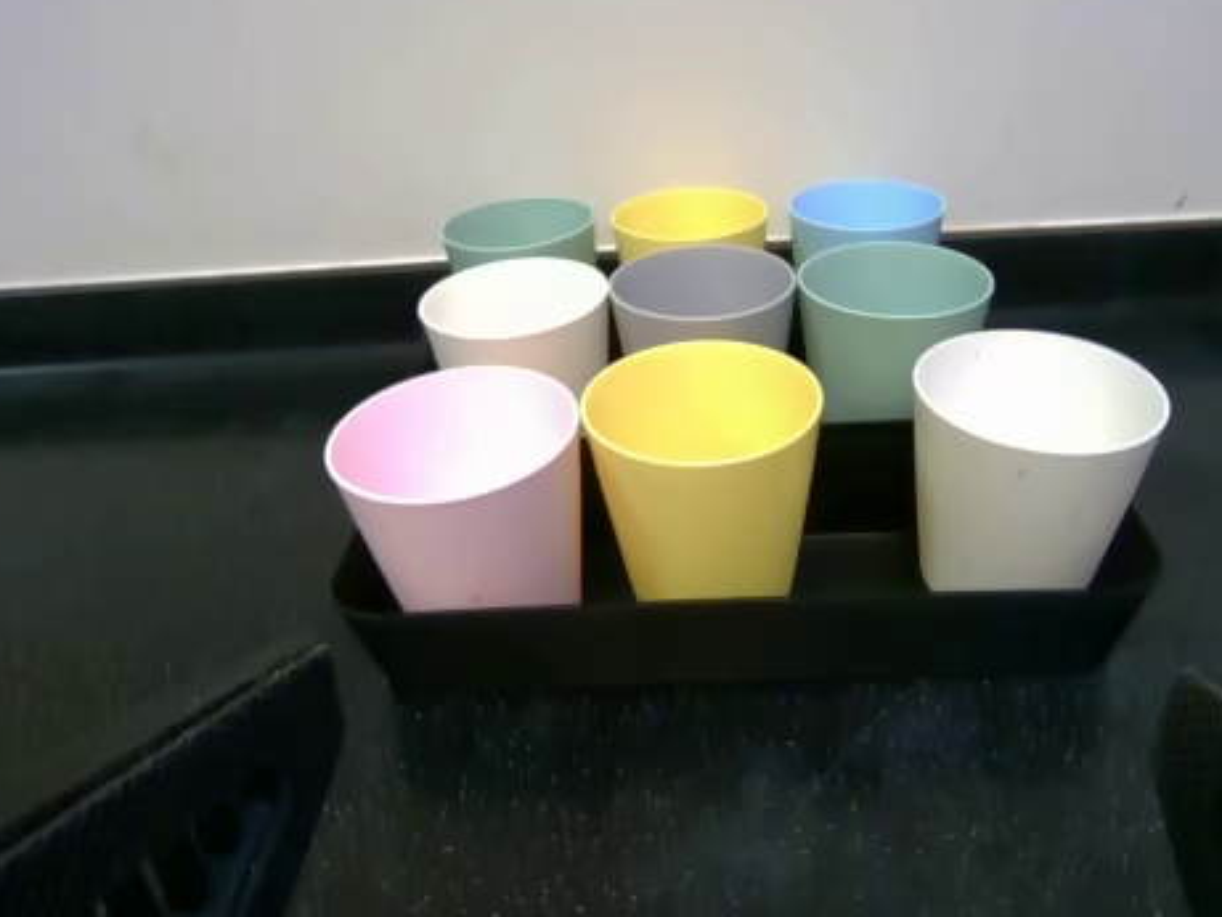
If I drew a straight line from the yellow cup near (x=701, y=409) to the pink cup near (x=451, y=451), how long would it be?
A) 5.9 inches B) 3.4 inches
B)
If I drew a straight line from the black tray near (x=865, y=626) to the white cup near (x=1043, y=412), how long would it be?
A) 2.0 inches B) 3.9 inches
B)
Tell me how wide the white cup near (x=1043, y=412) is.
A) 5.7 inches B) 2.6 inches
B)
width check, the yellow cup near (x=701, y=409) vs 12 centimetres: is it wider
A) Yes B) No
B)
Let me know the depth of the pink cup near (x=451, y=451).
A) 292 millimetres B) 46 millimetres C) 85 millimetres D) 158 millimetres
A)
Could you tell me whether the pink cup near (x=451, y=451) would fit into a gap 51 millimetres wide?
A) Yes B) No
B)
